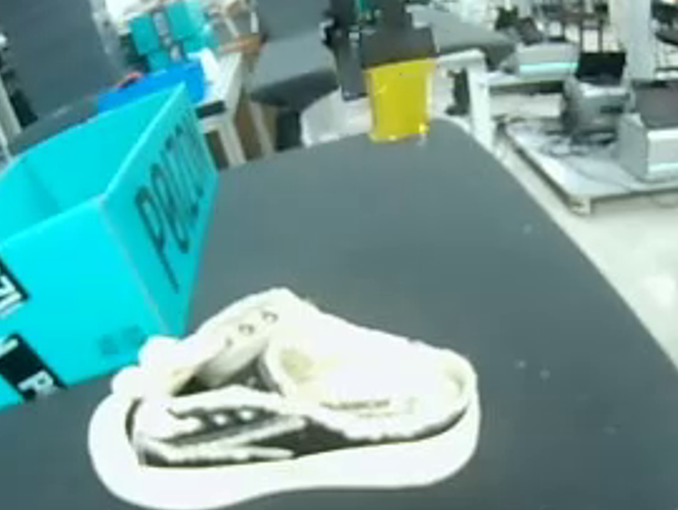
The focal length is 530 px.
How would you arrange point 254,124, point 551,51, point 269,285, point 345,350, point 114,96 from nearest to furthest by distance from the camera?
point 345,350, point 269,285, point 114,96, point 254,124, point 551,51

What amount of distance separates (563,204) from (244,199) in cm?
155.2

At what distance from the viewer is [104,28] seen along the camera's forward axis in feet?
4.97

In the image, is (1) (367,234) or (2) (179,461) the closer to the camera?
(2) (179,461)

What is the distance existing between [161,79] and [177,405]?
1.36 metres

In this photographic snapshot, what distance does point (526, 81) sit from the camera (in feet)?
9.68

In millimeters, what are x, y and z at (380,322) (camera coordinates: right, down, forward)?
(33, 54, 424)

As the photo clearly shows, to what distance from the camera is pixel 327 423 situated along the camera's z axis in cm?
26.6

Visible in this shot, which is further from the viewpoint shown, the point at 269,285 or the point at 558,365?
the point at 269,285

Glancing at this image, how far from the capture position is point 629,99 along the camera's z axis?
1.93 meters

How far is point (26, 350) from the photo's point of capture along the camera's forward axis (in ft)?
1.39

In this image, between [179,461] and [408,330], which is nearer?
[179,461]

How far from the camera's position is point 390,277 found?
0.47 meters

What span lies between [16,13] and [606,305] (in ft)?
5.92

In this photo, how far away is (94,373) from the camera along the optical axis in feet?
1.46

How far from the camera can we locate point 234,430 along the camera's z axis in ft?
0.89

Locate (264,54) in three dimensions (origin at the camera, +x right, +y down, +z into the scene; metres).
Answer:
(-0.265, -0.725, 1.795)

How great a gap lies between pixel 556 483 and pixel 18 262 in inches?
16.68

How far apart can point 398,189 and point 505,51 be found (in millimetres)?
916

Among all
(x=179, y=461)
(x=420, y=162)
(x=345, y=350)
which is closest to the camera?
(x=179, y=461)

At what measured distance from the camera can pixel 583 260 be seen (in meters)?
0.44

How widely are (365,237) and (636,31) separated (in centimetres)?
193.1

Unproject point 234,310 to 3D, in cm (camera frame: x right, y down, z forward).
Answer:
(-6.4, 3.2, 32.0)
